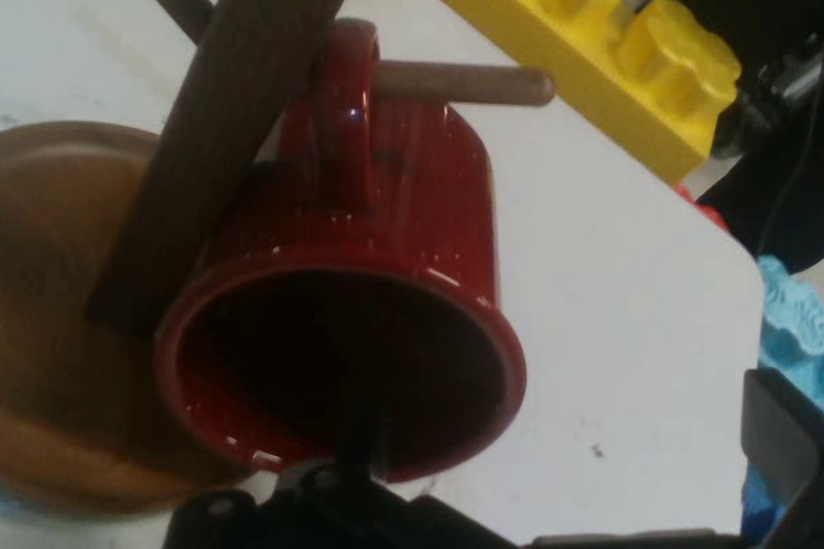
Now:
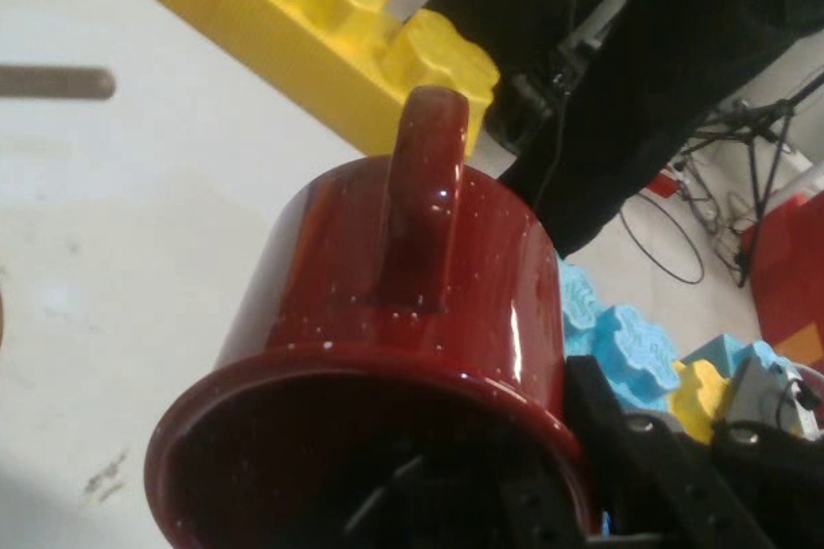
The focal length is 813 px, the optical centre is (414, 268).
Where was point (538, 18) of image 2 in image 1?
[793, 7]
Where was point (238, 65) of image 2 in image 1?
[506, 57]
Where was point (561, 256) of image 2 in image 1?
[788, 271]
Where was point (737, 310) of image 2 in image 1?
out of view
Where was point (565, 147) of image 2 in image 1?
[807, 150]
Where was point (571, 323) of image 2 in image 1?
[801, 347]
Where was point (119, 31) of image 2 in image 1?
[397, 21]
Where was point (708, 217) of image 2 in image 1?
out of view
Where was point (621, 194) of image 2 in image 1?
out of view
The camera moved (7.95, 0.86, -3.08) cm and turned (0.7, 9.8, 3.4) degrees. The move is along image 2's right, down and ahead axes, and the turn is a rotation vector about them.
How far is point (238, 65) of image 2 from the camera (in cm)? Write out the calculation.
Match in image 1: (506, 57)
Lens distortion: small
Corrected for the turn = (506, 57) rotated by (-0.7, -9.8, -3.4) degrees = (354, 67)
Disparity in x = 354 − 238 = 116 px
Pixels from centre = 354 − 414 = -60 px
Depth = (focal length × move right − pixels from centre × move ahead) / disparity = (813 × 7.95 − (-60) × (-3.08)) / 116 = (6463.35 − 184.8) / 116 = 6278.55 / 116 = 54.1 cm
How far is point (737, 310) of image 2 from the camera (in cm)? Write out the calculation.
Match in image 1: out of view, so can't triangulate
Depth ≈ 230.8 cm
